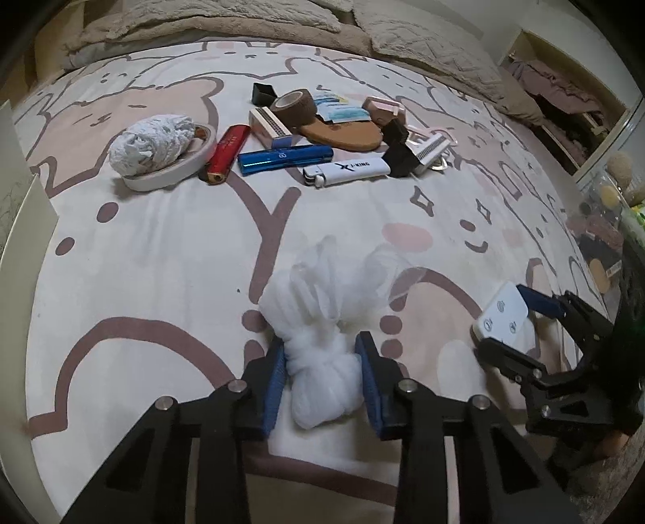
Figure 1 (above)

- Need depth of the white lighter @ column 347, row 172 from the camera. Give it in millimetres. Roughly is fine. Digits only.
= 184
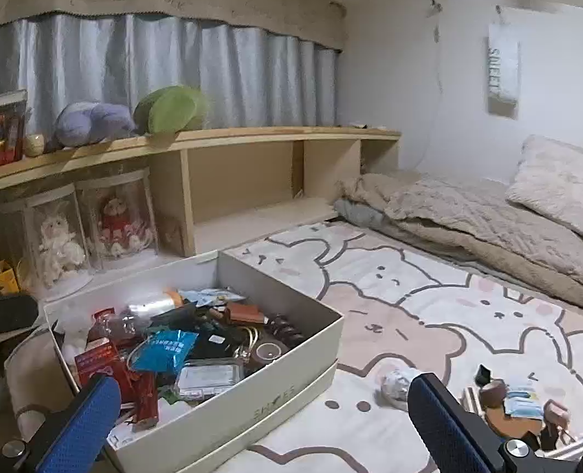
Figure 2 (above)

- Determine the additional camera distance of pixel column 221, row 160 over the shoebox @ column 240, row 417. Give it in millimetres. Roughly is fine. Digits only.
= 752
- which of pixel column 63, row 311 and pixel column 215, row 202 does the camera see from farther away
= pixel column 215, row 202
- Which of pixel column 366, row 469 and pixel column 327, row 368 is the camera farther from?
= pixel column 327, row 368
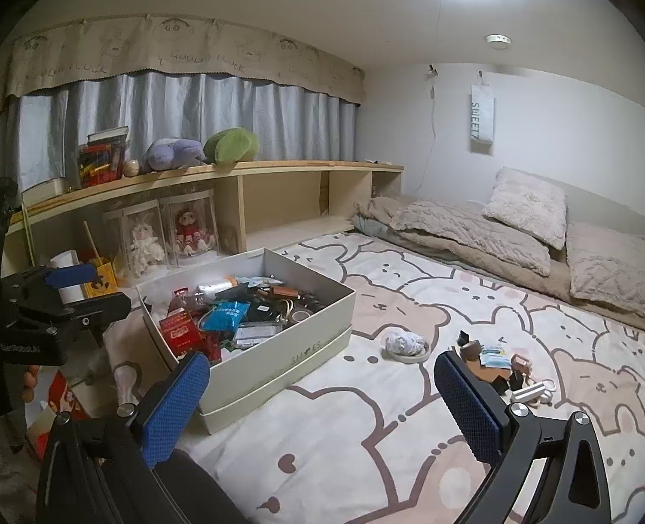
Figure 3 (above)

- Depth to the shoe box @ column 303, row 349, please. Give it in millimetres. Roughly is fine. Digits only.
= 380
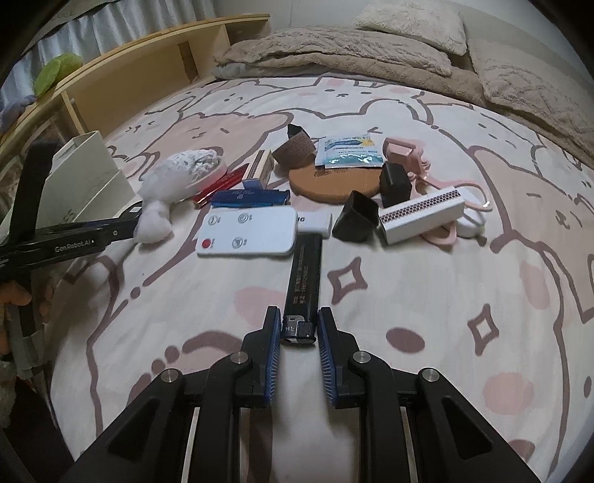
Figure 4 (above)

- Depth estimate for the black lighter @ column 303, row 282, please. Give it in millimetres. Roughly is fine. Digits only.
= 138
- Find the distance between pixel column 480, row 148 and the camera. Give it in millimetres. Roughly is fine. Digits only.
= 229
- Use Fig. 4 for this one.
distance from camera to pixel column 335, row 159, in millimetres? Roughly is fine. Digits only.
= 211
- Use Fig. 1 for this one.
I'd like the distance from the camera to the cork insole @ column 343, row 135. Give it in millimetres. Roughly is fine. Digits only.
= 212
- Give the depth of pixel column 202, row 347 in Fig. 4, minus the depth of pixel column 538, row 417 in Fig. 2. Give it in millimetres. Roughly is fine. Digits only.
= -210
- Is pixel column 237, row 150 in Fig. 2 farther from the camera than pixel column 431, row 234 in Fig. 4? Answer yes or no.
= Yes.
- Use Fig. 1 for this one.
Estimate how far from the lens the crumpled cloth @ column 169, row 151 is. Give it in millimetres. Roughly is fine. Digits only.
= 147
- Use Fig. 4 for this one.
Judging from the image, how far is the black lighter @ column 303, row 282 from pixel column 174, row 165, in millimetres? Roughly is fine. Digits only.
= 208
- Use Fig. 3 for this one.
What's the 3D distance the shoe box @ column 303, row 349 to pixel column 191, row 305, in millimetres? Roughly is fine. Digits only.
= 208
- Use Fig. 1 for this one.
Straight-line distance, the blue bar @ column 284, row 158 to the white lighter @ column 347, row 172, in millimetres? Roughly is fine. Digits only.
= 51
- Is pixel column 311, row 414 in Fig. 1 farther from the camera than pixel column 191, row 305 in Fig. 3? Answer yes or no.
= No.
